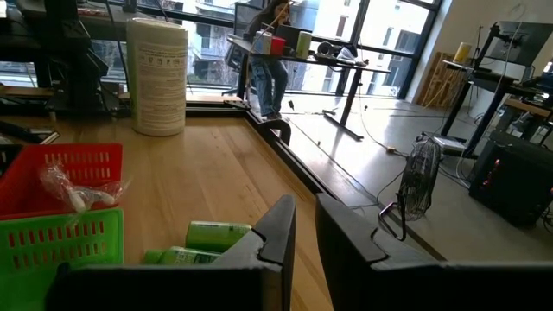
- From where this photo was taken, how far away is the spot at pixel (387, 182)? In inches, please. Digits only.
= 94.6
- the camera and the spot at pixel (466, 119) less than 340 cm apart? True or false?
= false
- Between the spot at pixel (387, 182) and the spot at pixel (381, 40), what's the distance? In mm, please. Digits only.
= 2781
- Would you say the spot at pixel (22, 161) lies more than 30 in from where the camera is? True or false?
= false
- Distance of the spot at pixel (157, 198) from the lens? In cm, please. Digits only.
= 41.2
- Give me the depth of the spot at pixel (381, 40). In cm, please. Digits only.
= 424.4
